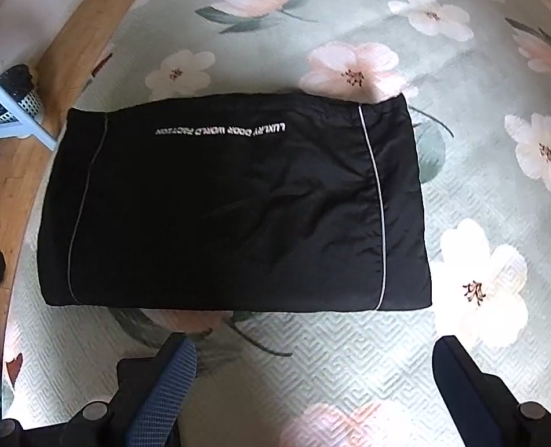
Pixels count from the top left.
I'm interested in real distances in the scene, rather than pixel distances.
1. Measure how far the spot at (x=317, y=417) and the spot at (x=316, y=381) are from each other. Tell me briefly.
About 4.9 cm apart.
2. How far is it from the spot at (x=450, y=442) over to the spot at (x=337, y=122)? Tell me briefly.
Roughly 47.7 cm in a straight line.
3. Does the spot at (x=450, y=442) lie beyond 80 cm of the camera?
No.
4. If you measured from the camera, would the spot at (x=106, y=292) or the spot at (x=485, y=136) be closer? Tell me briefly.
The nearer one is the spot at (x=106, y=292).
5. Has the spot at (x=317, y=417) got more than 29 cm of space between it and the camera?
Yes.
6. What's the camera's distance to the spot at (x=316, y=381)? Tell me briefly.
Around 43.0 cm.
